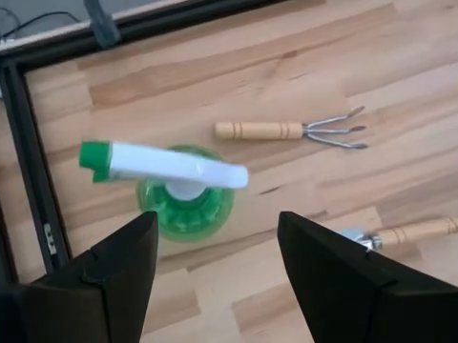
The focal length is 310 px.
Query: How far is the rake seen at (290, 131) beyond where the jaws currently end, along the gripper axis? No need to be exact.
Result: approximately 22 centimeters
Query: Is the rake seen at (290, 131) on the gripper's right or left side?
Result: right
